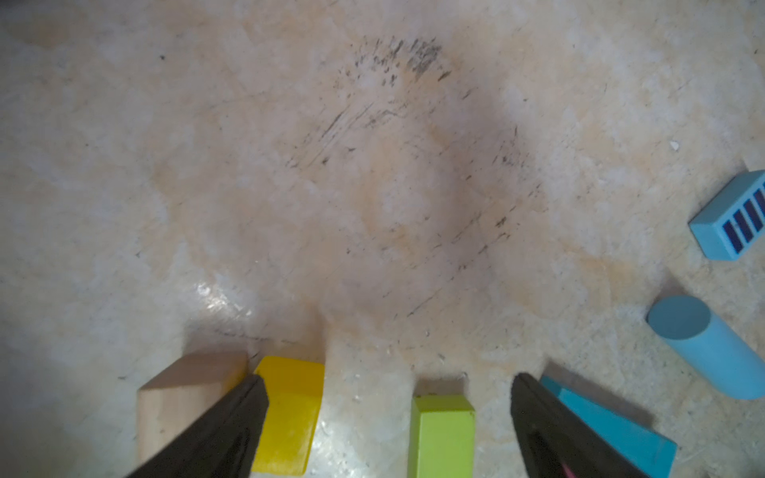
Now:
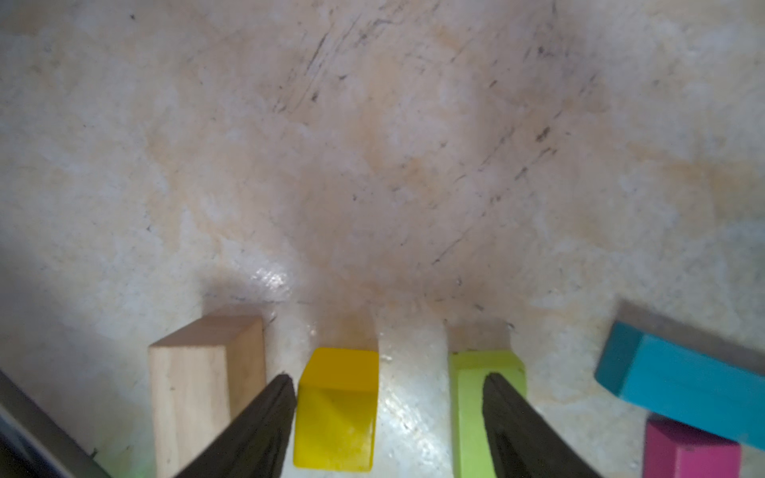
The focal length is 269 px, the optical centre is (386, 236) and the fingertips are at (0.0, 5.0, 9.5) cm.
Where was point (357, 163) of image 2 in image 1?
[354, 222]
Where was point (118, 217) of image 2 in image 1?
[105, 239]
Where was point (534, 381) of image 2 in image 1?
[480, 424]
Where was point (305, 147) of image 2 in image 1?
[310, 201]
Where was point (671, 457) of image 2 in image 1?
out of view
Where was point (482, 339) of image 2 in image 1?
[441, 385]
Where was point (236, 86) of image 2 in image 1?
[254, 138]
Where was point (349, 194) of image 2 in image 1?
[344, 248]
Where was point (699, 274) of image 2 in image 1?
[600, 341]
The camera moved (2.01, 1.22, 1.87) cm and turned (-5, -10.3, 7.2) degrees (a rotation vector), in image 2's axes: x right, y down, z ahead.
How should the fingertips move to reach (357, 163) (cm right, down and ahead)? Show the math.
In image 1: (354, 222)
Lens distortion: small
Without the rotation = (354, 222) rotated by (5, 10.3, -7.2) degrees = (399, 200)
Parallax in x = 399 − 357 = 42 px
Pixels from centre = 399 − 386 = 13 px
Depth = (focal length × move right − pixels from centre × move ahead) / parallax = (269 × 2.01 − 13 × 1.87) / 42 = (540.69 − 24.31) / 42 = 516.38 / 42 = 12.3 cm
Right of the camera ≈ -1.3 cm
Down from the camera ≈ -3.1 cm
From the fingertips = (right, down, depth) − fingertips = (-1.3, -3.1, 12.3) − (0.0, 5.0, 9.5) = (-1.3, -8.1, 2.8) cm
Between the fingers? no
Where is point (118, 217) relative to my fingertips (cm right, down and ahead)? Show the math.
In image 1: (105, 239)
Lens distortion: small
Without the rotation = (105, 239) rotated by (5, 10.3, -7.2) degrees = (192, 244)
Parallax in x = 192 − 118 = 74 px
Pixels from centre = 192 − 386 = -194 px
Depth = (focal length × move right − pixels from centre × move ahead) / parallax = (269 × 2.01 − (-194) × 1.87) / 74 = (540.69 − (-362.78)) / 74 = 903.47 / 74 = 12.2 cm
Right of the camera = (x − centre x) × depth / focal length = (118 − 386) × 12.2 / 269 = -12.2 cm
Down from the camera = (y − centre y) × depth / focal length = (217 − 236) × 12.2 / 269 = -0.9 cm
From the fingertips = (right, down, depth) − fingertips = (-12.2, -0.9, 12.2) − (0.0, 5.0, 9.5) = (-12.2, -5.9, 2.7) cm
Between the fingers? no
